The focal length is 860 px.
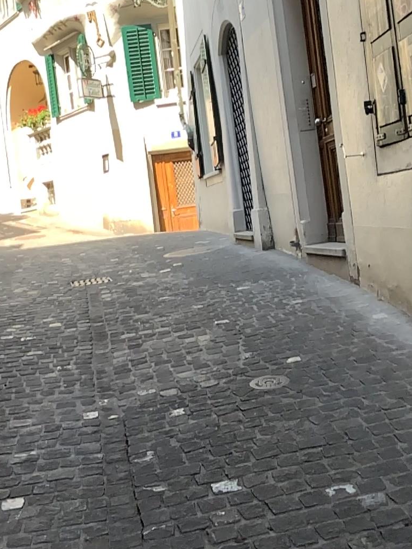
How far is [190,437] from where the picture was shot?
3.52 m

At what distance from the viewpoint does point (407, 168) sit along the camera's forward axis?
179 inches

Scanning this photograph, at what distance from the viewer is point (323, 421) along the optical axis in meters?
3.50

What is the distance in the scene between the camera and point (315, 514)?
2762 mm

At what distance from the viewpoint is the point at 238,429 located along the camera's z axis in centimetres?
354

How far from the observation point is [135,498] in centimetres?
306

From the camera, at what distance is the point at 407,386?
380 cm

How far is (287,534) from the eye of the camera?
267 centimetres

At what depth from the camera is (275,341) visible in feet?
15.6
